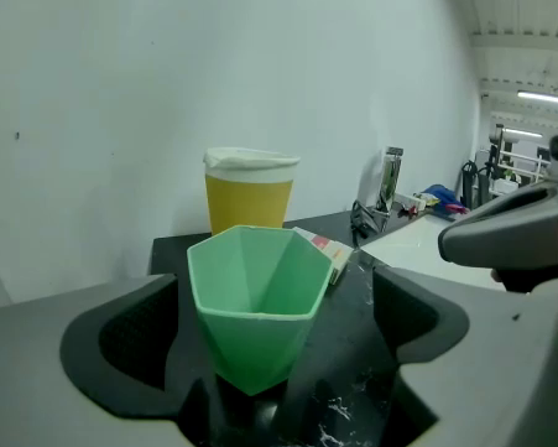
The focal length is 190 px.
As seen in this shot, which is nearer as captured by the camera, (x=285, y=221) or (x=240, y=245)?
(x=240, y=245)

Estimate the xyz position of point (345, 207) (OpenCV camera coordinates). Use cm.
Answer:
(16.7, -3.7, 45.2)

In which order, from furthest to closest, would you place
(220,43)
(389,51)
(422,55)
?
1. (422,55)
2. (389,51)
3. (220,43)

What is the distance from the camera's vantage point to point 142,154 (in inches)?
7.43

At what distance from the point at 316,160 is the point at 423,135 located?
62.7 centimetres

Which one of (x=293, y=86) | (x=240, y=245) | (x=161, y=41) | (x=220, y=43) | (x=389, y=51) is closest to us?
(x=240, y=245)

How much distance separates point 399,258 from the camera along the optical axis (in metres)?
0.28

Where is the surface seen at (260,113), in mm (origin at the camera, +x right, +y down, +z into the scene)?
(-28, -163, 245)

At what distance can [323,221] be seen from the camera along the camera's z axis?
0.36m

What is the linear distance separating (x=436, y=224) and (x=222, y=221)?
0.57m

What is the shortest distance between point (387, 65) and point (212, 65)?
474mm

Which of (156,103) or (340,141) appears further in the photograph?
(340,141)

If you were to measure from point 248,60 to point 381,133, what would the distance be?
398 mm

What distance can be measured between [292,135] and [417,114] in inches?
23.28

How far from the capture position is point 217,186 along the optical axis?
0.14m

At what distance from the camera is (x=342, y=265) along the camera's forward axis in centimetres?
20.5

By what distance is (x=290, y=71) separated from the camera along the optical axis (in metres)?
0.24

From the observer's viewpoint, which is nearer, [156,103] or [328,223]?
[156,103]

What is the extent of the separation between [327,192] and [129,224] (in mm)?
360

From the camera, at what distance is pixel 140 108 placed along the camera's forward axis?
0.16 meters

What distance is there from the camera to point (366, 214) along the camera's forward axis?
36.0cm

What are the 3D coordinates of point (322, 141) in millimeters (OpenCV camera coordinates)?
(85, -156, 331)

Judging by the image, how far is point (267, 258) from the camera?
0.10m
